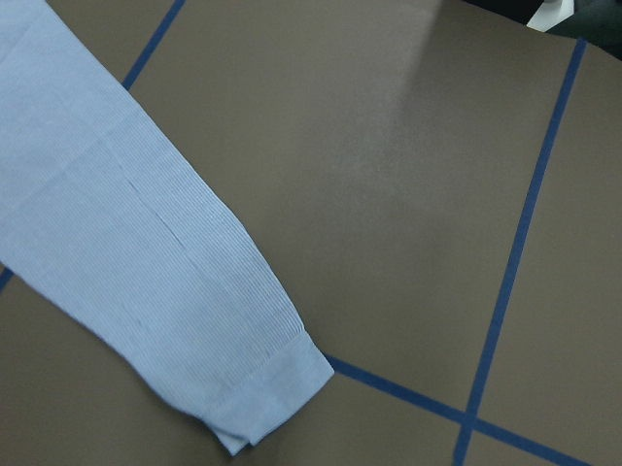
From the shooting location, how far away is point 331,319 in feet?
1.25

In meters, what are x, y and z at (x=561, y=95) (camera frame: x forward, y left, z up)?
(0.459, -0.255, 0.139)

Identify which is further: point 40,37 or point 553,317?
point 40,37

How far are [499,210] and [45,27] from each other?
474mm

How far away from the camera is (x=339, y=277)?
39.2 cm

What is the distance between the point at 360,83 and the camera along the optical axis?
44.8 centimetres

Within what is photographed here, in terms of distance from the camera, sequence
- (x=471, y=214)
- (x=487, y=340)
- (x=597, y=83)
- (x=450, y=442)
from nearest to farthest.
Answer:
1. (x=450, y=442)
2. (x=487, y=340)
3. (x=471, y=214)
4. (x=597, y=83)

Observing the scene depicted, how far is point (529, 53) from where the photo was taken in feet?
1.54

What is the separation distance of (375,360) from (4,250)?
32.6cm

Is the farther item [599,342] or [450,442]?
[599,342]

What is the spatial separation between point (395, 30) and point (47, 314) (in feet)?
1.39

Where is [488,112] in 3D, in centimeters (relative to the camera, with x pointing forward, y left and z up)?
(44.8, -17.6, 11.9)

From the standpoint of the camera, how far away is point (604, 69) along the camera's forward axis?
47.2 cm

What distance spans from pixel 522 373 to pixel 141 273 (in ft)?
1.10

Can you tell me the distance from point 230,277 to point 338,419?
0.480 feet

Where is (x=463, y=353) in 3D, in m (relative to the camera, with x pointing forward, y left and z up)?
(0.381, -0.128, -0.104)

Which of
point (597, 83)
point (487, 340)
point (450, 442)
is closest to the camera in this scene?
point (450, 442)

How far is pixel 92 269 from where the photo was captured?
380mm

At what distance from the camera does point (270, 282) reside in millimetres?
384

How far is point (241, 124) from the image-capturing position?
426 mm

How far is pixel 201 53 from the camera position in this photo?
1.461 ft

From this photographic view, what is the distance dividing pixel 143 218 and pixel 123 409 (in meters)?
0.16

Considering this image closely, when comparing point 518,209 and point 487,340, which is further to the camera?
point 518,209
